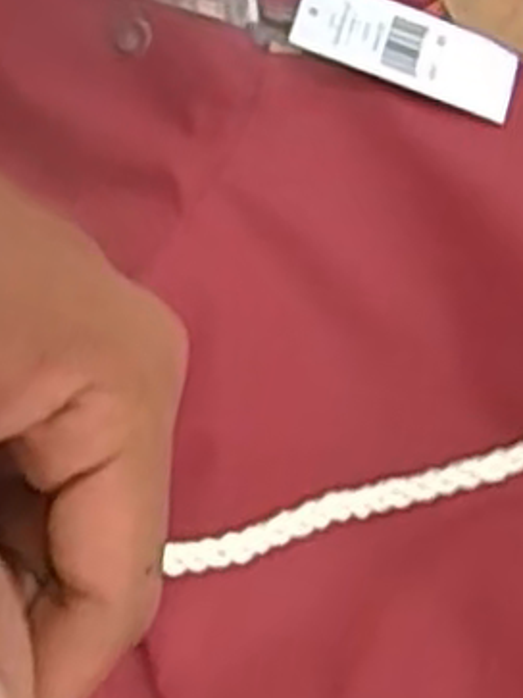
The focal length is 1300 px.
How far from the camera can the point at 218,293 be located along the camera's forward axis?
1.396ft

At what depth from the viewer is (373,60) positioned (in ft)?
1.479

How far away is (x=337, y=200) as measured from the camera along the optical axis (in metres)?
0.445

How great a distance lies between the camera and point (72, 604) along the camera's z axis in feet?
0.770

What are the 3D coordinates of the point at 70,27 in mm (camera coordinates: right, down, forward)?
(-68, -114, 453)

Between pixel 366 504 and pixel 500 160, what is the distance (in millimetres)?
136

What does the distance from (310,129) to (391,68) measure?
0.037 metres

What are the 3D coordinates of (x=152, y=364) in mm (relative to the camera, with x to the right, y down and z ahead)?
(-19, 2, 232)

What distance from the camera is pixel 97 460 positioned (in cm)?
23.1

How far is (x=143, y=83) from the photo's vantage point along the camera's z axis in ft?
1.461

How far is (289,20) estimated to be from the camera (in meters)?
0.454

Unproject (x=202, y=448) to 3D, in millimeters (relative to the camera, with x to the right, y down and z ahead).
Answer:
(-17, 29, 389)

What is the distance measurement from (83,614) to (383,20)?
284 mm

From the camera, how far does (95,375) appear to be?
0.229m

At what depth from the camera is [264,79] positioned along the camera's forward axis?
445 millimetres
